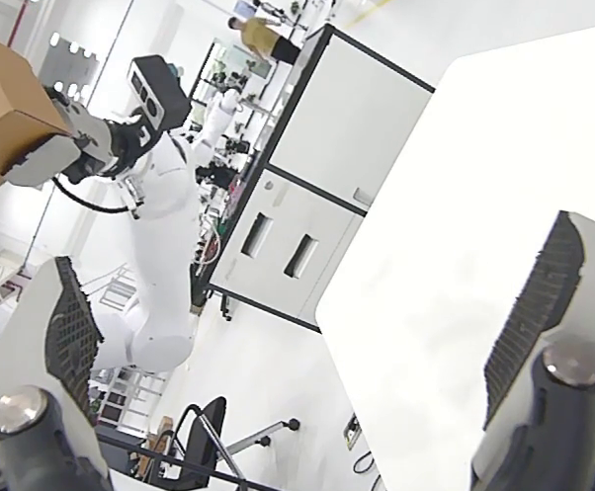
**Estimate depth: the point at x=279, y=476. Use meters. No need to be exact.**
2.40m.

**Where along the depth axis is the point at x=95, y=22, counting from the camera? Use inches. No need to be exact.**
236in.

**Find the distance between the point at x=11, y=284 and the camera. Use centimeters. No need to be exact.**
615cm.

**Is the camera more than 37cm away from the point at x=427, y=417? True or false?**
True.

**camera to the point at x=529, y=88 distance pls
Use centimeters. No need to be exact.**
62cm.

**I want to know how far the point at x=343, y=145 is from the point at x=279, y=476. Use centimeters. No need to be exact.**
187cm.

